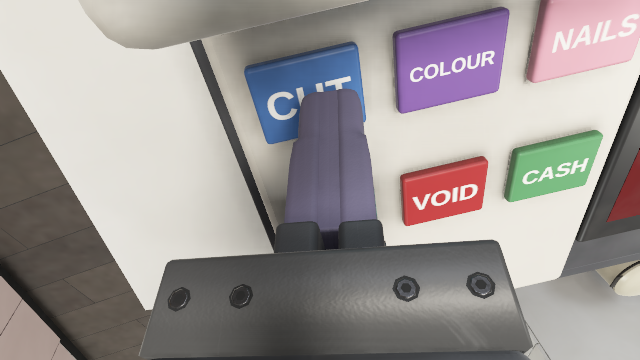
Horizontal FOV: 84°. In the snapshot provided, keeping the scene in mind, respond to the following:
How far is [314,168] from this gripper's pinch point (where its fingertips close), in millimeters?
37

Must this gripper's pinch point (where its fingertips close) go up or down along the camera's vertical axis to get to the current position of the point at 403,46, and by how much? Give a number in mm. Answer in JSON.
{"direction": "up", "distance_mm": 24}

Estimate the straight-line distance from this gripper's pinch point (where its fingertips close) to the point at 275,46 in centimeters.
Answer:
3.3

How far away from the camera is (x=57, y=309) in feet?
5.50

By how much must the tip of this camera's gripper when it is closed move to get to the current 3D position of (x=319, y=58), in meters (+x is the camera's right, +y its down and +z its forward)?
(-0.005, -0.019, 0.004)

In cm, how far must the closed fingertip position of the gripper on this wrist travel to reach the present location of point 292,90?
2.0

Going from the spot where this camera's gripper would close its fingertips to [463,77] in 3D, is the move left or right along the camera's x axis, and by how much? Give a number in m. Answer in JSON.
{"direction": "right", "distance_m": 0.054}

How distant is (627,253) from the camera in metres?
0.30

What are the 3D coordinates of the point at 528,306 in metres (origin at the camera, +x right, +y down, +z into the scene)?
(0.996, 0.604, 1.696)

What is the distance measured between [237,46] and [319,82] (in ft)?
0.11

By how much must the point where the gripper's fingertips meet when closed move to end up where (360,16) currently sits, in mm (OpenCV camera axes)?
(11, -35, 4)

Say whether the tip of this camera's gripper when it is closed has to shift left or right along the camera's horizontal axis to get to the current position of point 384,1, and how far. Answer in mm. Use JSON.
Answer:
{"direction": "right", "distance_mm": 19}

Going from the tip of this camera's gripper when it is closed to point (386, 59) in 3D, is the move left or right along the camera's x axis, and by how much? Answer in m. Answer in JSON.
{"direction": "right", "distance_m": 0.022}

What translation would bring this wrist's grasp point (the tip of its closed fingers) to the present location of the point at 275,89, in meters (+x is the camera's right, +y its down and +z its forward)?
(-0.022, -0.009, 0.009)

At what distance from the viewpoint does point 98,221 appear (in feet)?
1.07

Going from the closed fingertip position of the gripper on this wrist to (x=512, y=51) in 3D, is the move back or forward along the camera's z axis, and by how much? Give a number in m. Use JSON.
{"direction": "forward", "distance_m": 0.020}

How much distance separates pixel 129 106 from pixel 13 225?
4.964 feet

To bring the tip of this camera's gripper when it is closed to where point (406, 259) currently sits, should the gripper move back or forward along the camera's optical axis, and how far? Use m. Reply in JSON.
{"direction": "back", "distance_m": 0.060}

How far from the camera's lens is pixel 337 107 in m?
0.12

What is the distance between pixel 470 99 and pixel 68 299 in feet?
6.62
